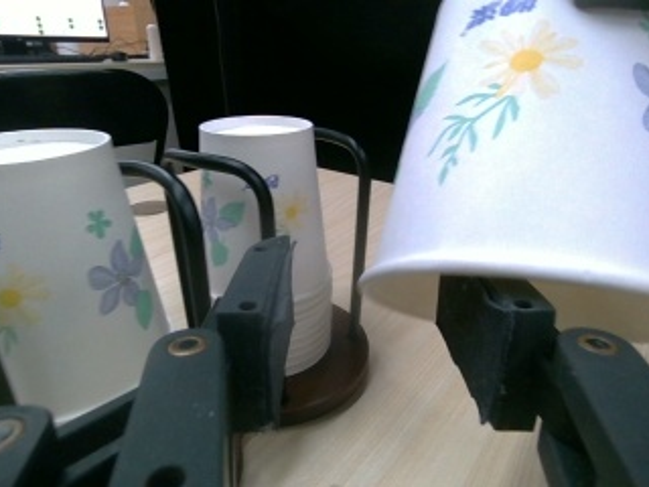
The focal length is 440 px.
The distance between the lens and pixel (55, 94) is 85.0 cm.
Between pixel (467, 218) and pixel (560, 394), the more distant from the lens is pixel (467, 218).
As for pixel (453, 157) and pixel (213, 345), the farther away is pixel (453, 157).
The direct distance between pixel (560, 394) and pixel (278, 343) works out to 4.6 cm.
Relative to the camera, pixel (278, 343) sits at a depth of 8.1 cm.
The estimated depth of pixel (597, 270) from the camera is 7.8 cm.
A straight line from pixel (453, 157) to pixel (597, 270) would be 3.7 cm long.
